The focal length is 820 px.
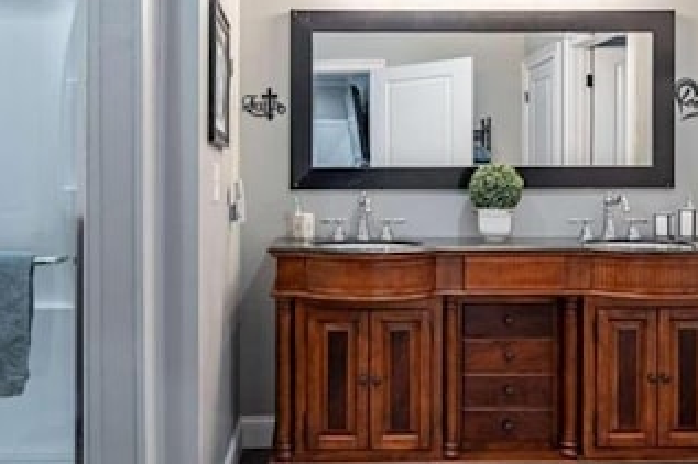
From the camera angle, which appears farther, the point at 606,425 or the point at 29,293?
the point at 606,425

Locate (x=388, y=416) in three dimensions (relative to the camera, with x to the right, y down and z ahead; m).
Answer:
(0.14, 0.66, 2.98)

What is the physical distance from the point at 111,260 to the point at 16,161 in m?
1.29

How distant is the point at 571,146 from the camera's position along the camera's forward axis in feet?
11.3

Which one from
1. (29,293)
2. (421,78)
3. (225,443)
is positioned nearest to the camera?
(29,293)

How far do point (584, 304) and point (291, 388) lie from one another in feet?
3.57

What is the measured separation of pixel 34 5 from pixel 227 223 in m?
1.02

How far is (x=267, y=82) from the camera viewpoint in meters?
3.43

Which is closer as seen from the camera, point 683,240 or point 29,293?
point 29,293

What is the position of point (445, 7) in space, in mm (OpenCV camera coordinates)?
(414, -960, 3436)

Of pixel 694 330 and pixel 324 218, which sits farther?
pixel 324 218

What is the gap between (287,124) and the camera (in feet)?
11.3

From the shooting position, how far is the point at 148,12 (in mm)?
1927

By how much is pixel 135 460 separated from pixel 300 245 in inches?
52.4

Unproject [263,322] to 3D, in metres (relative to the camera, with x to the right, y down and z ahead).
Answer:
(-0.36, 0.38, 3.51)

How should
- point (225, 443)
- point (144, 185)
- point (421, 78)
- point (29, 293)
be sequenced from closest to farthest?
point (144, 185), point (29, 293), point (225, 443), point (421, 78)

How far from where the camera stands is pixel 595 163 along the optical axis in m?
3.46

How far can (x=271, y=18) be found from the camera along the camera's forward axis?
3.42m

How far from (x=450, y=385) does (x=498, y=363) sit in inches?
7.7

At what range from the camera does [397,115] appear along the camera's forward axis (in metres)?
3.45

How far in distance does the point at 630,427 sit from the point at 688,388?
0.25m

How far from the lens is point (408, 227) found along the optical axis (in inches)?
138

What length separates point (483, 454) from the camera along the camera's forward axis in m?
3.01
